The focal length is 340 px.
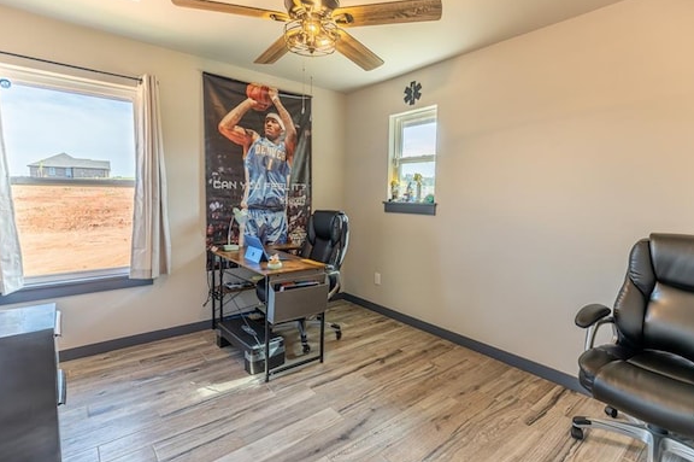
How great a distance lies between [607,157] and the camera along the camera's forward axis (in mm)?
2150

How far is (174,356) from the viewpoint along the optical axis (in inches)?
106

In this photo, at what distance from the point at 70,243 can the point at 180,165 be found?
101 cm

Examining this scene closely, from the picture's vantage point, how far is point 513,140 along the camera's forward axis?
258 centimetres

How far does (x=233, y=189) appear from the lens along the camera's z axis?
10.7 ft

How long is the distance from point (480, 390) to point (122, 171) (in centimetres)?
322

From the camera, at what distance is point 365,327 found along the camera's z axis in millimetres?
3397

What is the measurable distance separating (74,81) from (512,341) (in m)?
3.91

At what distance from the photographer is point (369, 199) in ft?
12.7

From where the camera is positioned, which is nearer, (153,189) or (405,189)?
(153,189)

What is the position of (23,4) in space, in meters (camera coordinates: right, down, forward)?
(-2.12, -1.49, 2.15)

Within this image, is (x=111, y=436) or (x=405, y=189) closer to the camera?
(x=111, y=436)

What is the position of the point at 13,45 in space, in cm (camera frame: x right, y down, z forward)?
(-227, -126, 224)

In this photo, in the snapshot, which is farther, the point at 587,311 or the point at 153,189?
the point at 153,189

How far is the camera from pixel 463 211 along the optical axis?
294cm

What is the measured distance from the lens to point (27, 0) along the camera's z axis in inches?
83.0

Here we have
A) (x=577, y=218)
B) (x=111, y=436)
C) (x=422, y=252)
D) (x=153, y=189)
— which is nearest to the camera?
(x=111, y=436)

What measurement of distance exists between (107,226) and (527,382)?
344cm

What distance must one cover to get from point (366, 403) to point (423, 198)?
6.40 feet

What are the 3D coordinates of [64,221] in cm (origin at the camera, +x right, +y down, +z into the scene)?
(-217, -8, 256)

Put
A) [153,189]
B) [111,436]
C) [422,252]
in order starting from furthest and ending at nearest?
1. [422,252]
2. [153,189]
3. [111,436]

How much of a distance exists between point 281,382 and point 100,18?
9.38ft

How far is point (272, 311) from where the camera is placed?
91.6 inches
